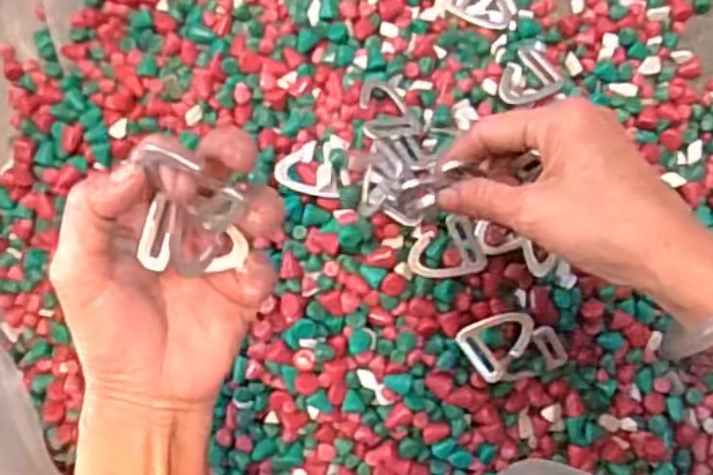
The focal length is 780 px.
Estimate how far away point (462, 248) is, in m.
0.451
